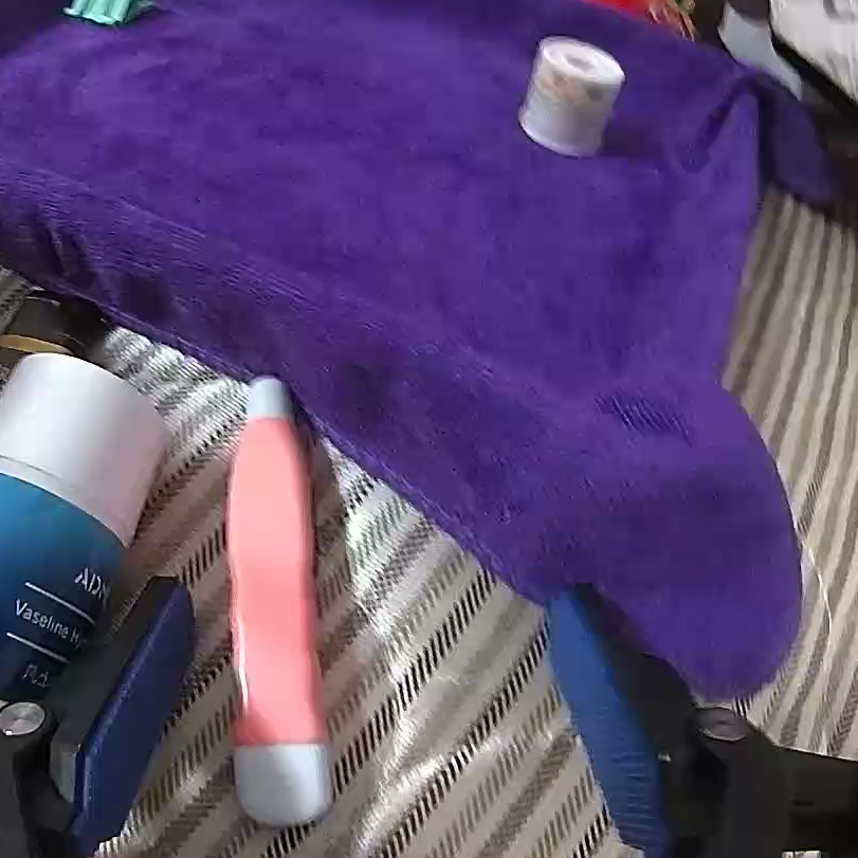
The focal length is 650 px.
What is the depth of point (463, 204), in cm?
18.2
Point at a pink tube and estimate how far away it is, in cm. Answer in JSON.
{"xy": [274, 550], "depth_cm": 11.4}
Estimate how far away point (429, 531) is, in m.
0.131
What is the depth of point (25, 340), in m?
0.140
